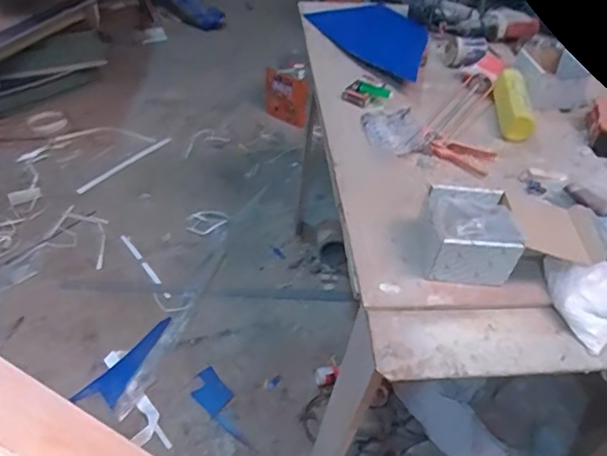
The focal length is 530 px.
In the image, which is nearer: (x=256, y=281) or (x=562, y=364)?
(x=562, y=364)

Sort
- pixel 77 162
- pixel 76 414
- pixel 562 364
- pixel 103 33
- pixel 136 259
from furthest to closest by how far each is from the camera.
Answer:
pixel 103 33 > pixel 77 162 > pixel 136 259 > pixel 562 364 > pixel 76 414

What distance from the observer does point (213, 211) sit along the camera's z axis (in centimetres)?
202.8

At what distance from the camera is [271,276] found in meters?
1.822

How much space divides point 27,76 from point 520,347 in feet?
7.619

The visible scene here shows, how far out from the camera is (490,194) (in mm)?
814

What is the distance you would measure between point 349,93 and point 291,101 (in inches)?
50.32

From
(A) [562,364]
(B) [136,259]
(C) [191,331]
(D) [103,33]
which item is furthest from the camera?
(D) [103,33]

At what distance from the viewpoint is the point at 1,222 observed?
1914 millimetres

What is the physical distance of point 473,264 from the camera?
766 mm

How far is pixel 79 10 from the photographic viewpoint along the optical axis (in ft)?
7.419

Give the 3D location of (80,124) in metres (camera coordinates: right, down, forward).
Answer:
(-1.100, -0.509, 2.619)

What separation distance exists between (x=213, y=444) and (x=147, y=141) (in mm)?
1341

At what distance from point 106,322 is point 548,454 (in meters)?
1.318

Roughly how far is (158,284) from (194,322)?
7.93 inches

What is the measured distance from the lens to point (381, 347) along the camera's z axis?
2.393ft

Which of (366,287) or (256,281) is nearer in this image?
(366,287)

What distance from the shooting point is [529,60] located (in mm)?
1118

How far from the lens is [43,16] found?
7.150ft

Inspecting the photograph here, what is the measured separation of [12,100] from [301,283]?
1.547 m

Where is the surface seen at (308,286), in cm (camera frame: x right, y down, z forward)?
(1.6, 20.2, 182.1)

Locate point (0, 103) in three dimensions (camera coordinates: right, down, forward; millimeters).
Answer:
(-1312, -539, 2299)

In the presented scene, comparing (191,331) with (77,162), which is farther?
(77,162)
